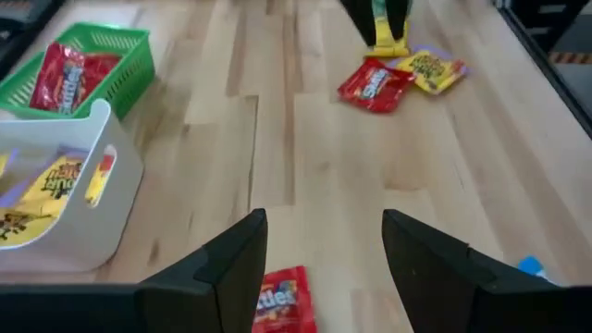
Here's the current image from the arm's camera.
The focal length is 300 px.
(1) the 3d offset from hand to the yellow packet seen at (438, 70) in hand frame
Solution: Estimate: 16.1 cm to the right, 4.5 cm up and 29.0 cm forward.
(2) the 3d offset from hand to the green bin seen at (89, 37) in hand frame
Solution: Estimate: 28.9 cm to the left, 8.6 cm up and 33.2 cm forward.
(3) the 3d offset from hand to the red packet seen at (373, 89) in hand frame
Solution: Estimate: 7.7 cm to the right, 2.4 cm up and 27.0 cm forward.
